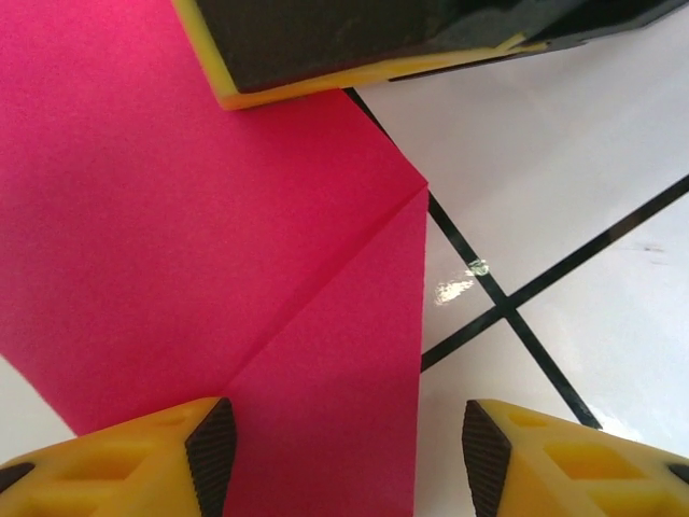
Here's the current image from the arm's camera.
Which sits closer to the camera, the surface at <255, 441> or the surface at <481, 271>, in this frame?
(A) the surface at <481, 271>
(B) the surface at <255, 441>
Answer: B
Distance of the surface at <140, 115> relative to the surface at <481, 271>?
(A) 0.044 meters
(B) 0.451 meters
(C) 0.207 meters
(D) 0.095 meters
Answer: D
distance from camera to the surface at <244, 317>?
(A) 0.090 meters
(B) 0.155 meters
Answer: A
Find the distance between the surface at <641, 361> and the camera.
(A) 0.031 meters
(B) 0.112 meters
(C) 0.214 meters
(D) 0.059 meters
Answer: B
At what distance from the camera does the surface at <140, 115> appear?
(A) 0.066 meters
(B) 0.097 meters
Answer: B
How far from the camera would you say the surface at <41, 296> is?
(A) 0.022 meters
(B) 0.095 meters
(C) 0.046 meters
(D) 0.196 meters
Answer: B
